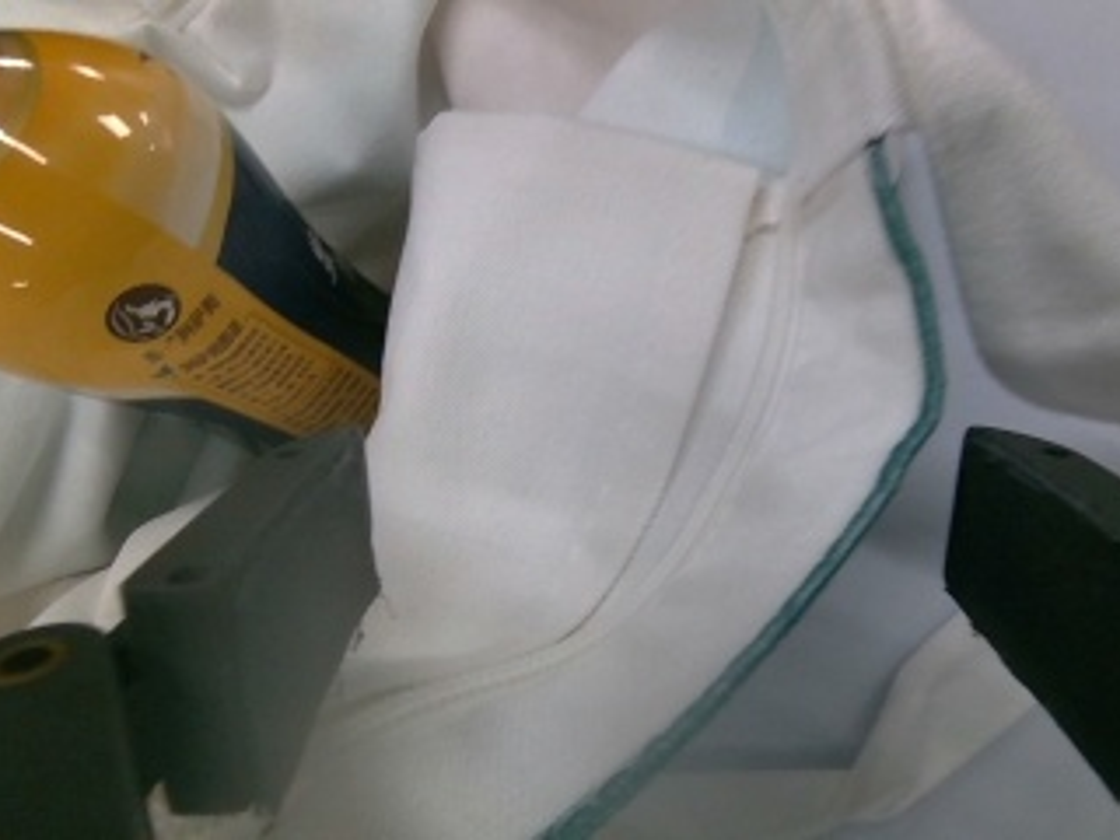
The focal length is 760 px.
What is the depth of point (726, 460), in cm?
13.4
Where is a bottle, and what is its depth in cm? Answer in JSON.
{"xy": [82, 264], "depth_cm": 11.4}
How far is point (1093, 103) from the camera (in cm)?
21.0
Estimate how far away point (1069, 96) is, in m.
0.213
